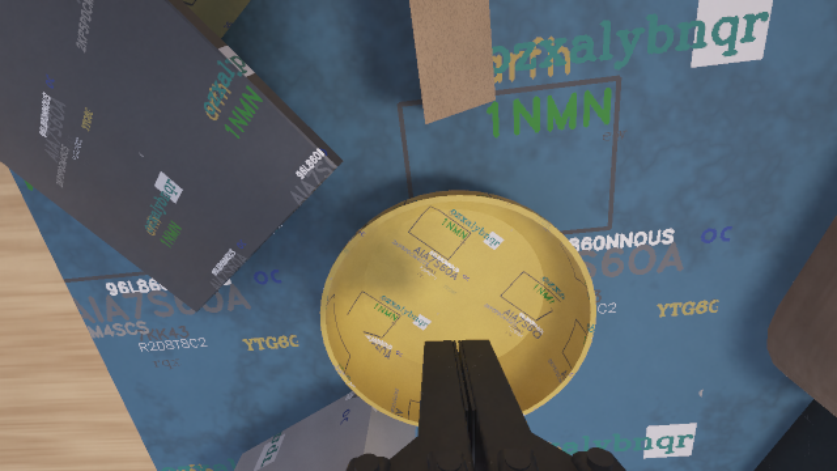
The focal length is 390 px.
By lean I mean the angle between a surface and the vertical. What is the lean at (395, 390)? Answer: 18°.
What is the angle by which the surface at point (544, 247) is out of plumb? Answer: 40°.
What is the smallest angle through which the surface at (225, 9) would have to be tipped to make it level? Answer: 90°.
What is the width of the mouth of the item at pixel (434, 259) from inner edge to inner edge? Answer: 106 mm.
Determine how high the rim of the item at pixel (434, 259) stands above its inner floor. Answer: 26 mm.
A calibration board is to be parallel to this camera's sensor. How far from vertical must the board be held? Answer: 69°.
